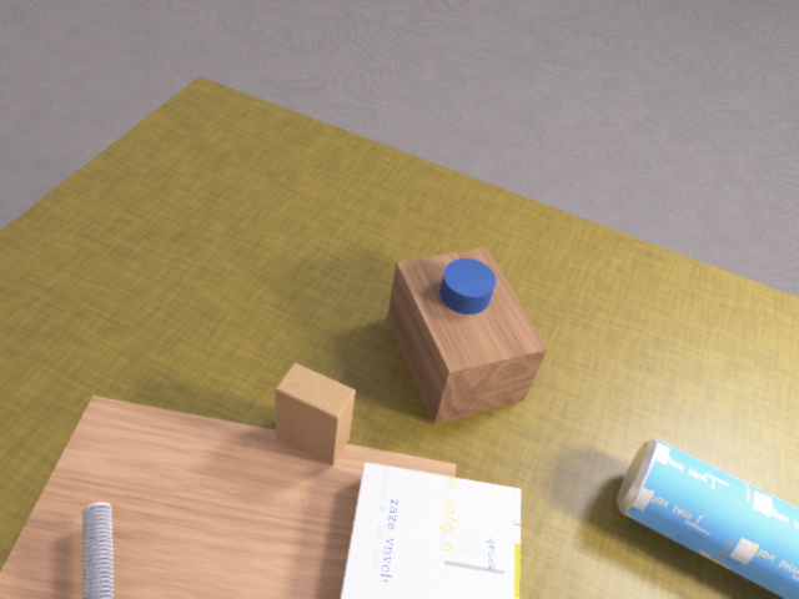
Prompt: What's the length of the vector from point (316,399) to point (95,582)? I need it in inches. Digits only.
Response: 6.0

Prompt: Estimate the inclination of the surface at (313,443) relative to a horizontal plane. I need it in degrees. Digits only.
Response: 90

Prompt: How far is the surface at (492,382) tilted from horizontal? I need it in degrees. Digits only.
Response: 90

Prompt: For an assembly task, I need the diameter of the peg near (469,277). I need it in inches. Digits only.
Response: 1.4

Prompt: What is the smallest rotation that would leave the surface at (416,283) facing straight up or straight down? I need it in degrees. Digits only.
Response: 1

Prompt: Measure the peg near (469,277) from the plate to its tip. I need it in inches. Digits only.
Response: 0.7

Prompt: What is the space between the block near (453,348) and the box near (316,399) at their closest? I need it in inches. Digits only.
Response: 2.4

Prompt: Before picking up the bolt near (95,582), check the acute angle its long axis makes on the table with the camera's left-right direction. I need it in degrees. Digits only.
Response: 74

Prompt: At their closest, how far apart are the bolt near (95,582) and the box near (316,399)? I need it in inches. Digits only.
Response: 4.2

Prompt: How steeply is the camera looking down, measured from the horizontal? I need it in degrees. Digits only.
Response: 48

